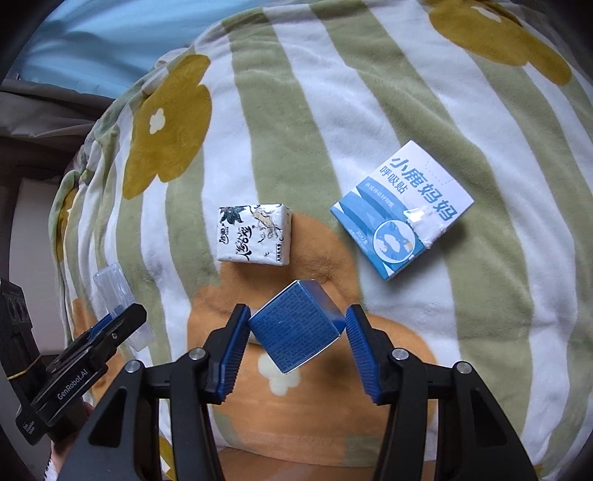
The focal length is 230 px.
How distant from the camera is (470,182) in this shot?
133mm

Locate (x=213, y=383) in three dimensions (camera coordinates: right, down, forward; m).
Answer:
(-0.027, 0.047, 0.063)

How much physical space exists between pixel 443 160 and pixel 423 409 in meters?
0.170

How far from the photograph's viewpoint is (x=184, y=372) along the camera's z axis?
6.2 centimetres

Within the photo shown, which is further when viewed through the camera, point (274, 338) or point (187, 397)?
point (274, 338)

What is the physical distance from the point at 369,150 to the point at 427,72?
0.380 feet

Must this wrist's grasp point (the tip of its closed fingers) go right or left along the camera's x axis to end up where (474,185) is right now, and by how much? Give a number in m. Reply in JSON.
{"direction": "right", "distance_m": 0.139}

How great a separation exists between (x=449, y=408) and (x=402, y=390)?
0.082 ft

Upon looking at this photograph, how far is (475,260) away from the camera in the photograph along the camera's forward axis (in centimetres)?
13.0

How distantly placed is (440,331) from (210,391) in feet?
0.526

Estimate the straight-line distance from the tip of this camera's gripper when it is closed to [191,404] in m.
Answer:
0.086

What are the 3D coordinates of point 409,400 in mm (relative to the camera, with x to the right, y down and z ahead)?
(34, 46, 49)

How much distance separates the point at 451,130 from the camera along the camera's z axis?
0.134 m

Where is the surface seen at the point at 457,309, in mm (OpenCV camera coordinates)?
(120, 48, 131)

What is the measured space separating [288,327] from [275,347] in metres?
0.013

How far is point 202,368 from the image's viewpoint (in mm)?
69

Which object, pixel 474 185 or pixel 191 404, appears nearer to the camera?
pixel 191 404

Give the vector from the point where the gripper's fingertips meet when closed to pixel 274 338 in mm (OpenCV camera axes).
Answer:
(-11, 12, -17)

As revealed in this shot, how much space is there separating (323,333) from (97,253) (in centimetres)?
45.5

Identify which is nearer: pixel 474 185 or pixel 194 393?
pixel 194 393

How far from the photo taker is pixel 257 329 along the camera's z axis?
114 millimetres

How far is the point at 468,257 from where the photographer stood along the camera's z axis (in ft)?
0.436

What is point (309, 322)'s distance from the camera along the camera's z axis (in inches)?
4.29

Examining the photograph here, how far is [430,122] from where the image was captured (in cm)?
14.0
